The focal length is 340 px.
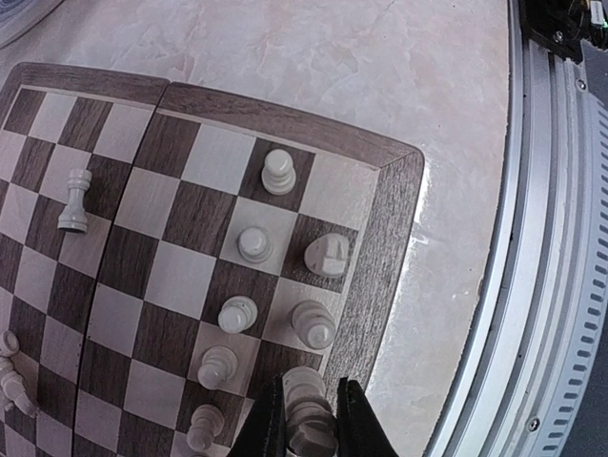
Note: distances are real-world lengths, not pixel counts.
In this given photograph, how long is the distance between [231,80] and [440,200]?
14.7 centimetres

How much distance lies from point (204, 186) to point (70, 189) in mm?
73

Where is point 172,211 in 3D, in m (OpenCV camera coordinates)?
(-0.063, -0.008, 0.154)

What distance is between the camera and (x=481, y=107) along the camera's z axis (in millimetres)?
200

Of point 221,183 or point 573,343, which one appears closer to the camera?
point 221,183

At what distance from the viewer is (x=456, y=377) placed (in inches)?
6.95

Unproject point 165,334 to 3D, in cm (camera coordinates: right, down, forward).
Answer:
(-6.6, 5.0, 14.6)

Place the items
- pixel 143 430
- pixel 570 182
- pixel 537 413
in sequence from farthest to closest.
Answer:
pixel 570 182 → pixel 537 413 → pixel 143 430

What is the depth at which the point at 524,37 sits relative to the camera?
214 millimetres

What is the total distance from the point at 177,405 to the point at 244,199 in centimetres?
10.7

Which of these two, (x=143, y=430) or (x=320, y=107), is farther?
(x=320, y=107)

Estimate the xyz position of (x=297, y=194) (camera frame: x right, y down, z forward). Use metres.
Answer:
(-0.003, -0.016, 0.159)

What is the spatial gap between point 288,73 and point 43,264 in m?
0.183

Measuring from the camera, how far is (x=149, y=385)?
14.2cm

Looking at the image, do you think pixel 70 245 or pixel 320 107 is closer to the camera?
pixel 70 245

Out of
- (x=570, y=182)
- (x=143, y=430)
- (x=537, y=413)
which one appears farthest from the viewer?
(x=570, y=182)

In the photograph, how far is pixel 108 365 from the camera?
142 millimetres

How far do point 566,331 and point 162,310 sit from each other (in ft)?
0.846

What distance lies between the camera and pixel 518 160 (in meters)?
0.196

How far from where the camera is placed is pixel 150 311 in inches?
5.79

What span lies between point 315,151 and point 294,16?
0.115 metres

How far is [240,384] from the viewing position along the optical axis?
5.75 inches

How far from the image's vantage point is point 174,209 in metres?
0.154
